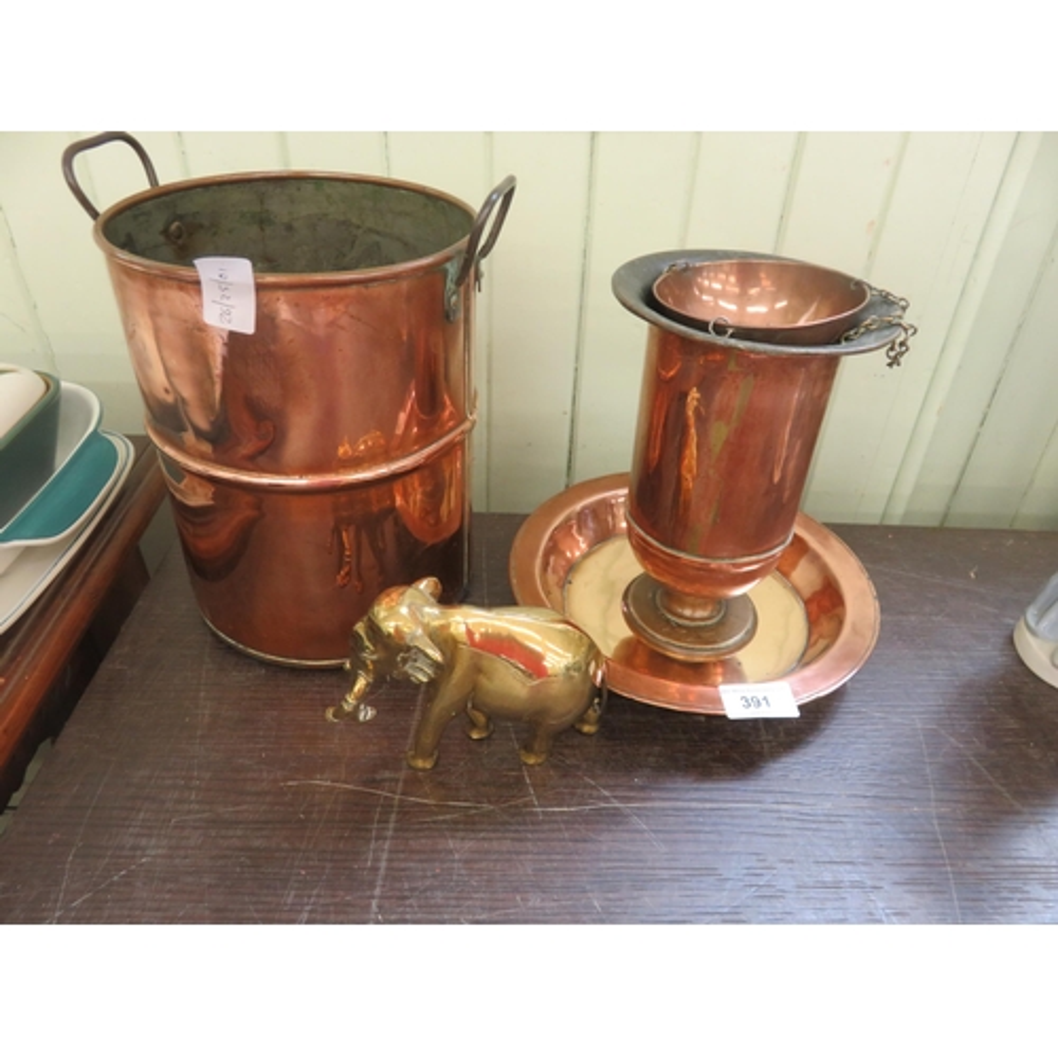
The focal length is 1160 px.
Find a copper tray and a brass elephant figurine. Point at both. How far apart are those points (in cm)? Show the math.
Copper tray: pixel (790, 606), depth ≈ 98.5 cm
Brass elephant figurine: pixel (477, 667), depth ≈ 77.2 cm
Offset in the image plane ≈ 25.7 cm
Depth offset = 98.5 - 77.2 = 21.3 cm
Total distance = sqrt(offset in the image plane^2 + depth offset^2) = sqrt(25.7^2 + 21.3^2) = 33.4 cm
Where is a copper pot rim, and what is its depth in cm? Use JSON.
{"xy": [278, 276], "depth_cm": 72.3}
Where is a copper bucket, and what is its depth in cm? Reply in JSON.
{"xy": [305, 388], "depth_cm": 76.3}
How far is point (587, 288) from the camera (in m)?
1.067
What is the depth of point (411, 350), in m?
0.784
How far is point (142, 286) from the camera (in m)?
0.743
